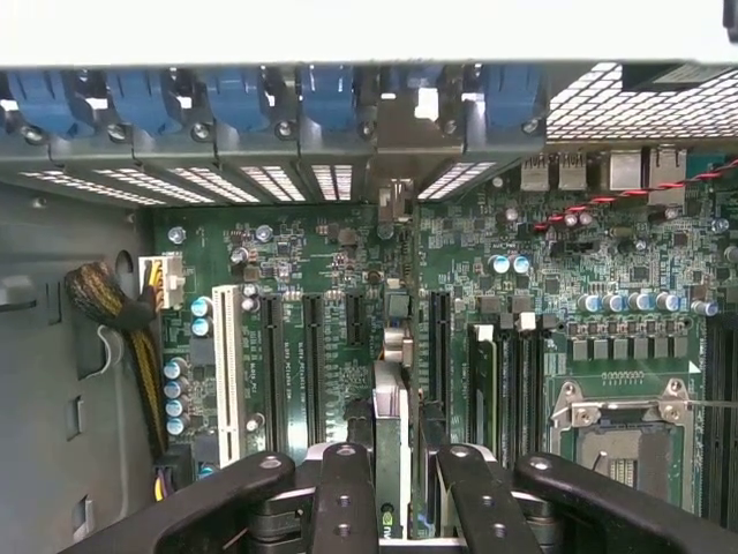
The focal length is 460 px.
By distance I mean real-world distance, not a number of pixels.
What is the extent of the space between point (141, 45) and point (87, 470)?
0.539 ft

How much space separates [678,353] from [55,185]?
0.898ft

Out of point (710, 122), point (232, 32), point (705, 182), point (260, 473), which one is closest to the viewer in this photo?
point (232, 32)

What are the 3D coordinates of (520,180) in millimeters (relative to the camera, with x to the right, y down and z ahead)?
(72, -48, 213)

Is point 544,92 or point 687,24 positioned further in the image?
point 544,92

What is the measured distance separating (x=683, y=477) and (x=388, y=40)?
27.0cm

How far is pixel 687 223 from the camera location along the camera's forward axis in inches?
9.02

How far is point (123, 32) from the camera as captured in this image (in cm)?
6.9

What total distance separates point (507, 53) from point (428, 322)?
16.2 cm

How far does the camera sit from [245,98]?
9.8cm

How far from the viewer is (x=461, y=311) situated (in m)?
0.226

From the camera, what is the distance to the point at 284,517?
0.309 ft

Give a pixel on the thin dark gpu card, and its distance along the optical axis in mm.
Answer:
[389,446], 130 mm

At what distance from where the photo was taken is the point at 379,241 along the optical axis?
0.223 metres

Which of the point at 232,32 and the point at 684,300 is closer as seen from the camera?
the point at 232,32

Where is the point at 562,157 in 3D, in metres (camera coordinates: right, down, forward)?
(0.089, -0.058, 0.208)

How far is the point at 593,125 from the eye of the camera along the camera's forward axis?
6.50 inches

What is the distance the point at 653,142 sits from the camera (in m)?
0.187
